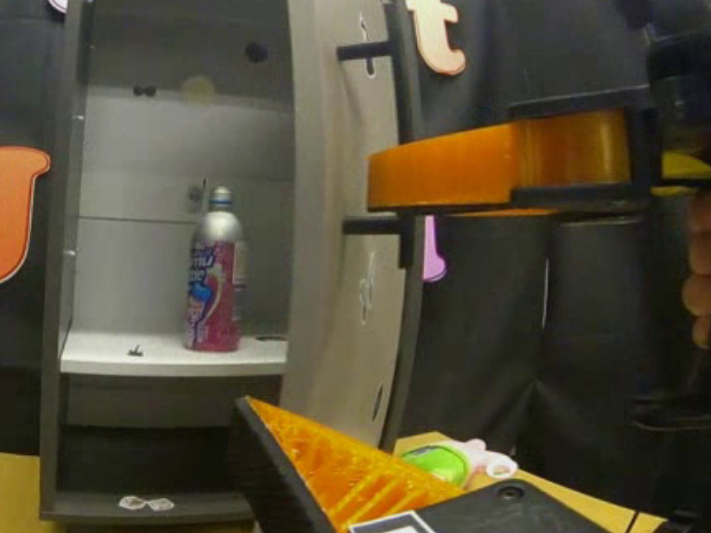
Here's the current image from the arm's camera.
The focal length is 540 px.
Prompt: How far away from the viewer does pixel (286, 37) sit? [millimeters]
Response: 814 mm.

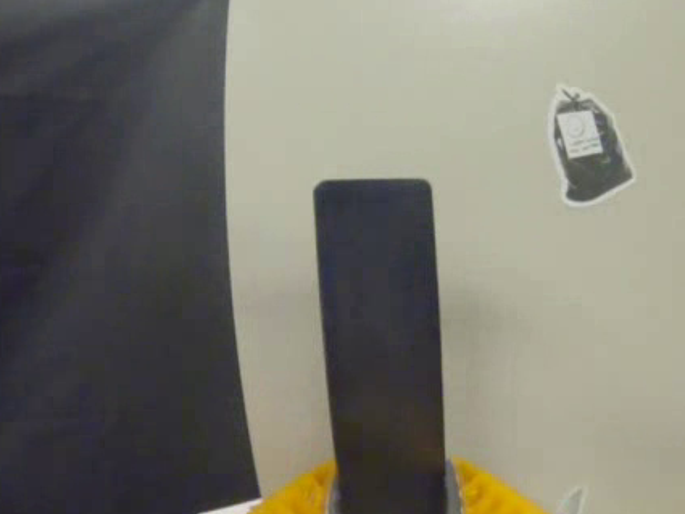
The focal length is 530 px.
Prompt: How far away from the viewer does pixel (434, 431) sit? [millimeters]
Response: 141 mm.

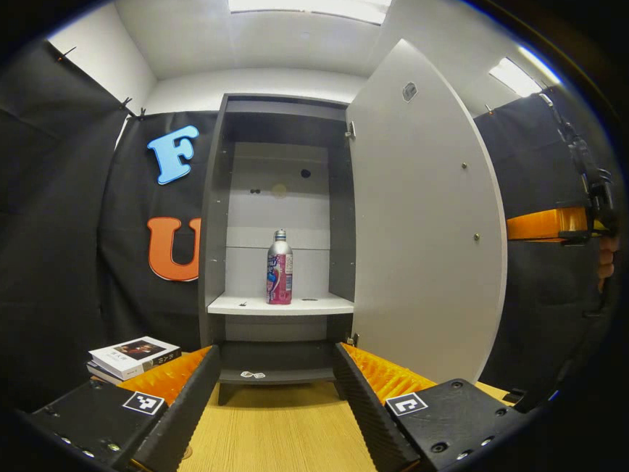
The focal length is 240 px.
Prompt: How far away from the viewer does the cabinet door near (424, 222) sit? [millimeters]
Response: 322 mm.

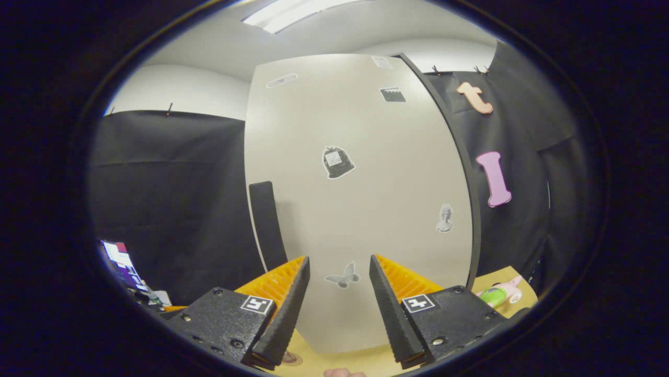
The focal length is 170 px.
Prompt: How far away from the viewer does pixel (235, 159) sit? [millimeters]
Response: 862 mm.

